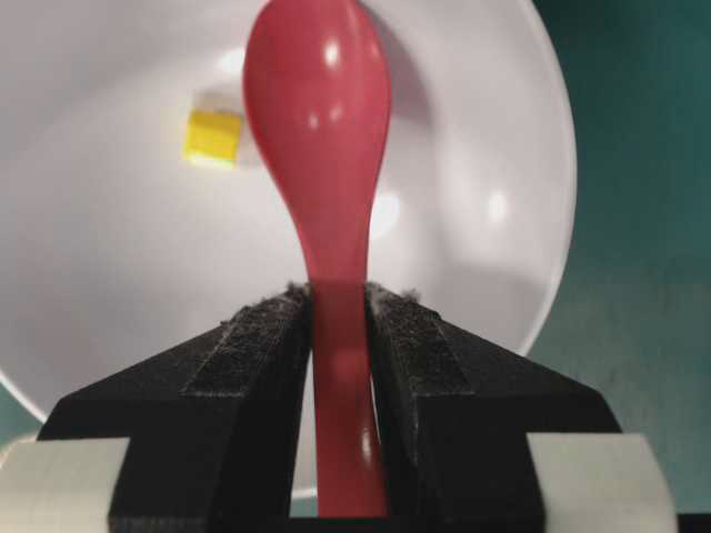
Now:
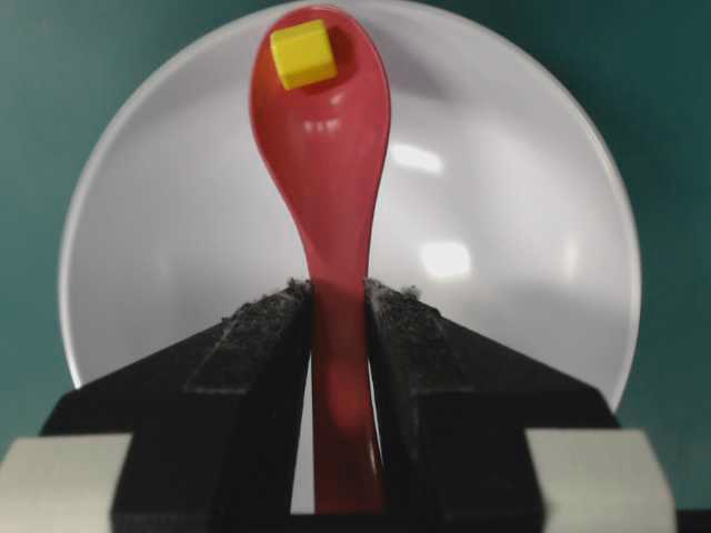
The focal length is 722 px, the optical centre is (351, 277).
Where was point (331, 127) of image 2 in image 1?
moved
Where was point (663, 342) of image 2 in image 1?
[631, 171]
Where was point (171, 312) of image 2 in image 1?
[48, 192]
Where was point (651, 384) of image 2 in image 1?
[621, 222]
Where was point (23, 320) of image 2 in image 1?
out of view
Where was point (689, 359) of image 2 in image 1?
[662, 187]
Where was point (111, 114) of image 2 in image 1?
out of view
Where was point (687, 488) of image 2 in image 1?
[672, 336]
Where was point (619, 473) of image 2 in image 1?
on the gripper
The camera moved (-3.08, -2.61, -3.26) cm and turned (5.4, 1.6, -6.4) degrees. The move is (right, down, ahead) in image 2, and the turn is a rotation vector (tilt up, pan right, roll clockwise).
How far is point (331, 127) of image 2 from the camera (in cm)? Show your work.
Match in image 1: it moved, so can't triangulate
Estimated depth ≈ 17.5 cm
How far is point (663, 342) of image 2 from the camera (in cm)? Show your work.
Match in image 1: (631, 171)
Lens distortion: small
Without the rotation = (631, 171) rotated by (-5.4, -1.6, 6.4) degrees = (612, 270)
Shift in y = 270 - 342 = -72 px
Pixels from centre = 270 - 277 = -7 px
Depth = (focal length × move down - pixels from centre × move ahead) / shift = (722 × (-2.61) - (-7) × (-3.26)) / (-72) = (-1884.42 - 22.82) / (-72) = -1907.24 / (-72) = 26.5 cm
